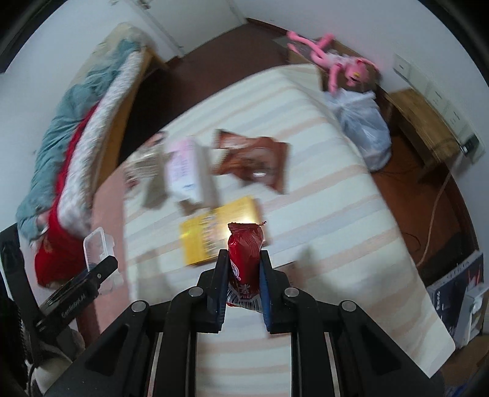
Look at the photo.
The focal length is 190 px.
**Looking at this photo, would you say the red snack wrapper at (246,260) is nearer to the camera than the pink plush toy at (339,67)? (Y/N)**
Y

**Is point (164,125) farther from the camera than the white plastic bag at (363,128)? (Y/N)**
Y

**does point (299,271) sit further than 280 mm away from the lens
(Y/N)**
N

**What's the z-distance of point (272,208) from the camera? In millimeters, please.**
~204 mm

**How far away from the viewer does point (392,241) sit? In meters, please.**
~0.142 m

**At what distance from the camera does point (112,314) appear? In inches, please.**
~10.6 in

